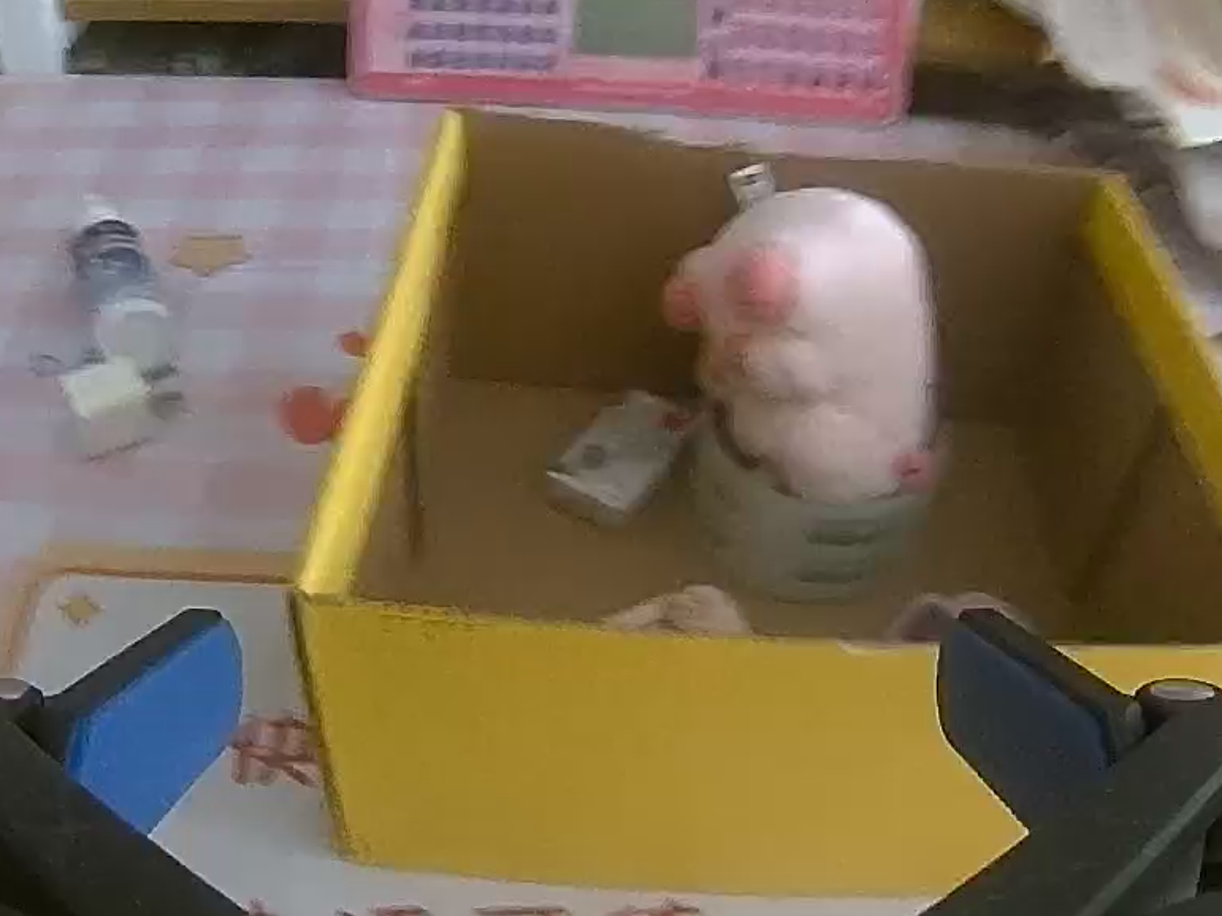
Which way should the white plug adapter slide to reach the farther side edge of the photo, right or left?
right
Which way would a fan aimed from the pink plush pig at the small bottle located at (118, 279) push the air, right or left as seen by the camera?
left
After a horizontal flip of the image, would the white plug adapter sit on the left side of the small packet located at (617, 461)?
no
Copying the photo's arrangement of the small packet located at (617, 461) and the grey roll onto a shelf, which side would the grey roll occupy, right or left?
right
